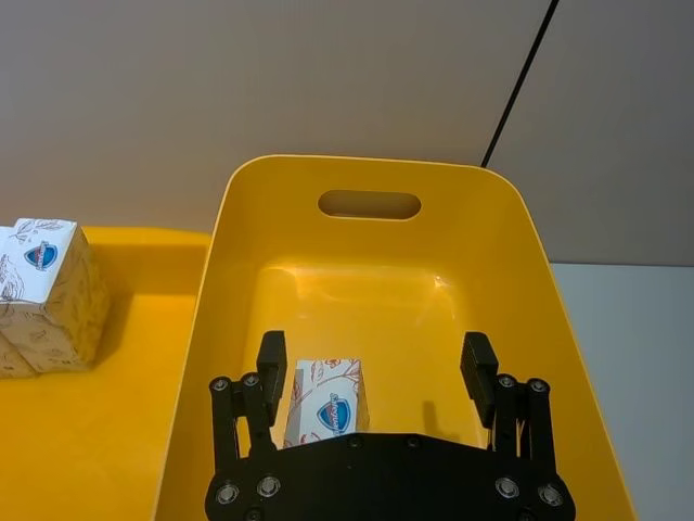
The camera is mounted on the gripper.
is the camera less than 10 cm away from the surface at (34, 45)
Answer yes or no.
no
is the camera less than 9 cm away from the carton seen at (326, 403)
Answer yes or no.
no
is the camera less than 13 cm away from the surface at (26, 50)
Answer yes or no.
no
is the camera less than 32 cm away from the surface at (216, 65)
Answer yes or no.
yes
is the camera less than 79 cm away from the surface at (176, 312)
Answer yes or no.
yes
is the camera less than 40 cm away from the surface at (484, 100)
Answer yes or no.
yes
How far away from the viewer does the surface at (537, 357) sit (cm)? Leave out the unit.
26.5
